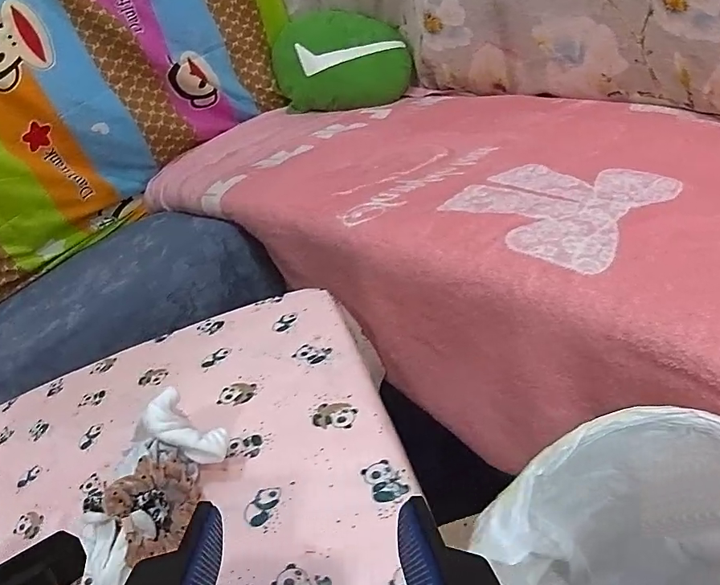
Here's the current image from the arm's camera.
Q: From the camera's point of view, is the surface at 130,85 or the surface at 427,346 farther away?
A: the surface at 130,85
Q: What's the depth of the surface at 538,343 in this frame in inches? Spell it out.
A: sixteen inches
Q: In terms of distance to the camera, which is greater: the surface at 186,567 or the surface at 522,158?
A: the surface at 522,158
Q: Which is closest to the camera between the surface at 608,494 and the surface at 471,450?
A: the surface at 608,494
